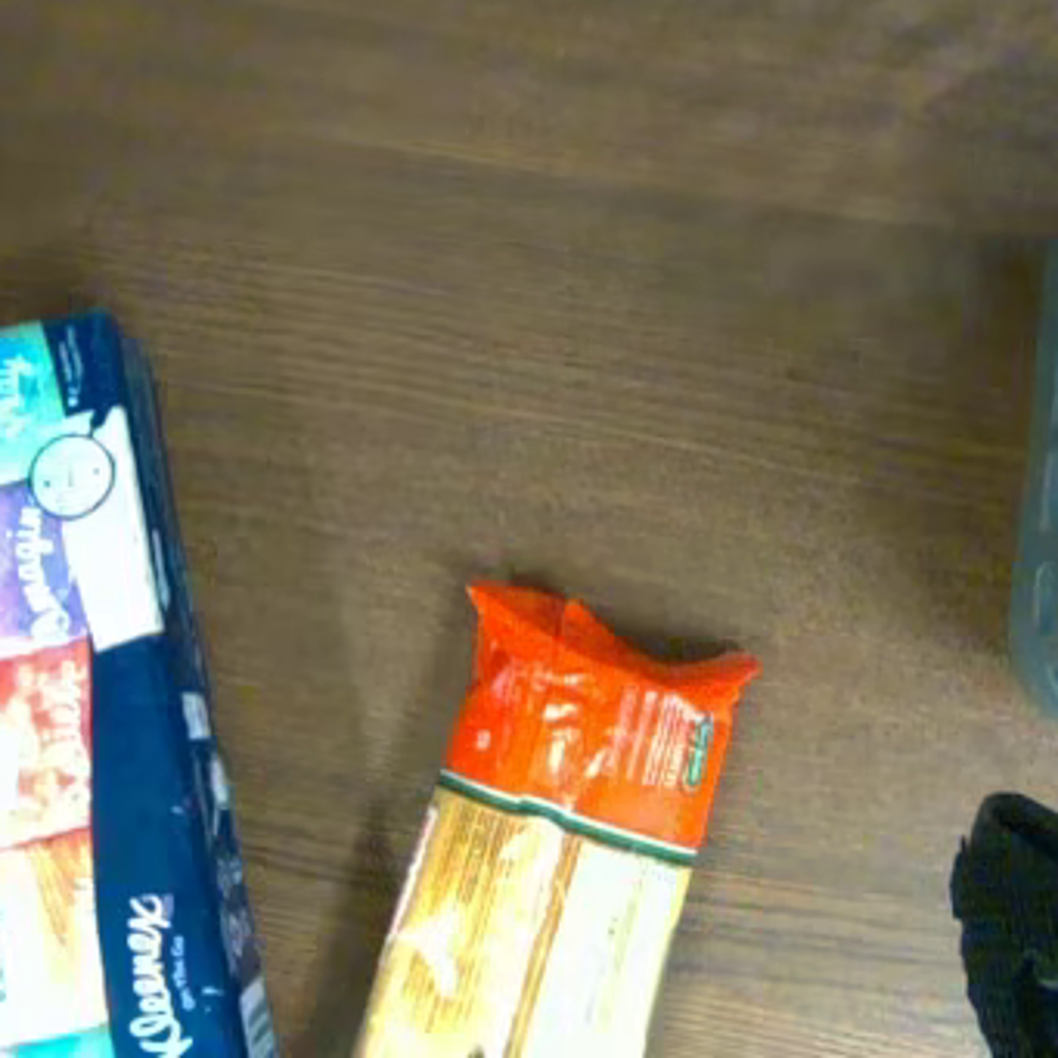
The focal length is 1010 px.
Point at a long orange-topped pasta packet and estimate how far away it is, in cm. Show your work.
Pixel: (566, 826)
Edges: (428, 818), (687, 883)
Span in the image = √((687 - 428)² + (883 - 818)²) = 267 px
True span ≈ 8.1 cm
Depth = focal length × true span / span in the image = 1010 × 8.1 / 267 = 30.6 cm
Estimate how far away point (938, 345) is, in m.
0.365
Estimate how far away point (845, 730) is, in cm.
33.7
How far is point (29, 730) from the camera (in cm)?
29.7
